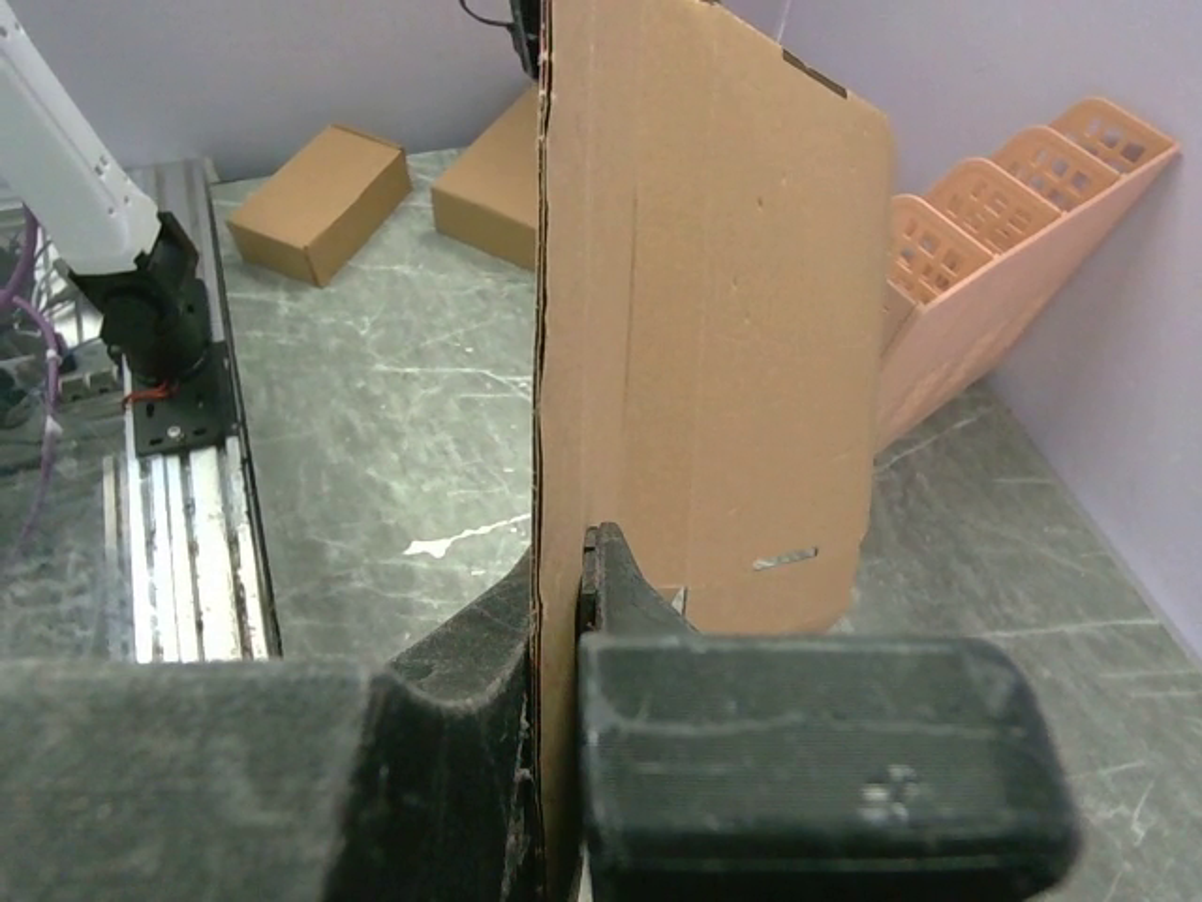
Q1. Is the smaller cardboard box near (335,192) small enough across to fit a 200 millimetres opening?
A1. Yes.

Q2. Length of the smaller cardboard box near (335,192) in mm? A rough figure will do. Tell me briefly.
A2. The real-world length of the smaller cardboard box near (335,192) comes to approximately 192 millimetres.

